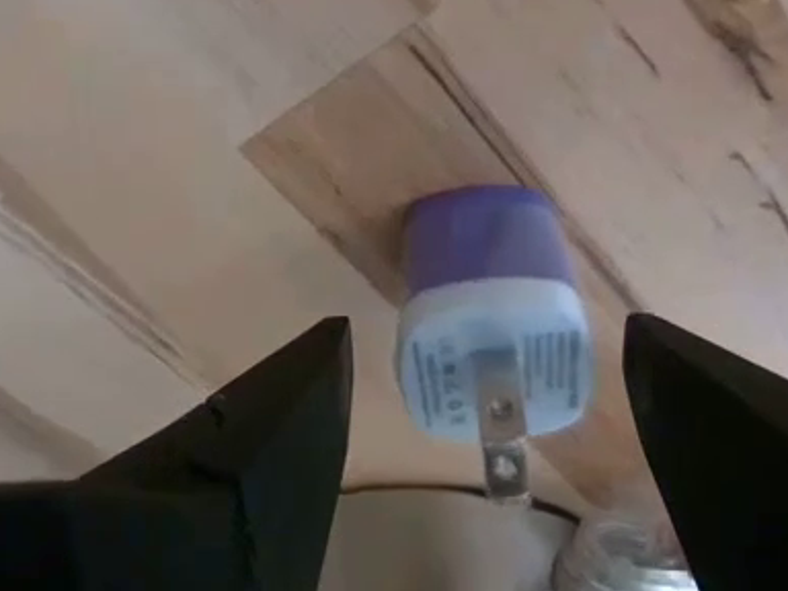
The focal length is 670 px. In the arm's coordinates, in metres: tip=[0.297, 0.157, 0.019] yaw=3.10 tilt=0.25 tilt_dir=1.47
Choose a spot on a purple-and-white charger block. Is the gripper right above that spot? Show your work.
Purple-and-white charger block: pixel (483, 319)
Going straight down, the gripper lands at: (500, 338)
Gap right in the image ~ -0.003 m
Gap up in the image ~ 0.003 m
Image right, in the arm's axes = (cos(yaw), sin(yaw)) = (cos(3.10), sin(3.10)) = (-0.999, 0.042)
Image up, in the arm's axes = (-sin(yaw), cos(yaw)) = (-0.042, -0.999)
Move = gap right * image right + gap up * image up = -0.003 * (-0.999, 0.042) + 0.003 * (-0.042, -0.999) = (0.003, -0.003) m
Goal = tip + move = (0.297, 0.157) + (0.003, -0.003) = (0.300, 0.154) m
Length of the move = sqrt(0.003**2 + (-0.003)**2) = 0.004 m
Lined up (within 0.02 m)? 0.004 < 0.02, so yes
